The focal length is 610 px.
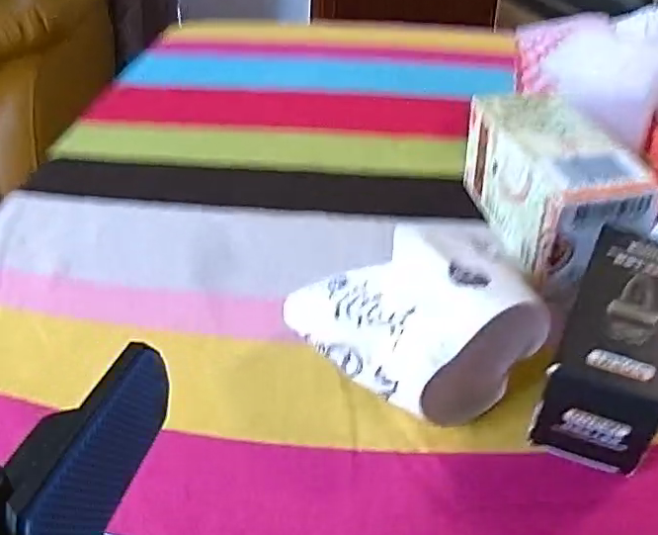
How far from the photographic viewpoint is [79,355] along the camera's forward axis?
22.3 centimetres

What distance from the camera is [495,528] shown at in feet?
0.536

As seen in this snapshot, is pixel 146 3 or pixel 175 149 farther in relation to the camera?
pixel 146 3

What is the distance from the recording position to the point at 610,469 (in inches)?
6.60

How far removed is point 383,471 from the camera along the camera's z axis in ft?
0.603

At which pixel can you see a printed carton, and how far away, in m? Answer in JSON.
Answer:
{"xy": [547, 180], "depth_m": 0.212}

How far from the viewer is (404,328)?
0.572ft

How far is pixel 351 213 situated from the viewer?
0.302 meters

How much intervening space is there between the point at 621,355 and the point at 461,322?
47 mm

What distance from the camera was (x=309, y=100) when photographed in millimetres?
408

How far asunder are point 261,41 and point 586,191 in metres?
0.385

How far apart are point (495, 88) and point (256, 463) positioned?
344mm

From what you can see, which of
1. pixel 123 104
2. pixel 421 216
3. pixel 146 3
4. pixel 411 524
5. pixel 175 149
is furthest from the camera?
pixel 146 3

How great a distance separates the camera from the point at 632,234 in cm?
19.6

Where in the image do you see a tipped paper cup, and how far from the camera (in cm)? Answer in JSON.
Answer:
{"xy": [424, 333], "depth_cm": 16.9}

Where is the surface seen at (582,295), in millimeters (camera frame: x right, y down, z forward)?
(77, 10, 175)

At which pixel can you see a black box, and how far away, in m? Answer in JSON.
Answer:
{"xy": [616, 353], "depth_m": 0.156}

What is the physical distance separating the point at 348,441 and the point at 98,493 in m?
0.116

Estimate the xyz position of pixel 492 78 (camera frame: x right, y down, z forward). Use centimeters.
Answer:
(12.5, -14.4, 44.0)

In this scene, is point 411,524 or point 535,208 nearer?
point 411,524

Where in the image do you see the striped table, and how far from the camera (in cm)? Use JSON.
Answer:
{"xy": [246, 516], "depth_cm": 16.9}
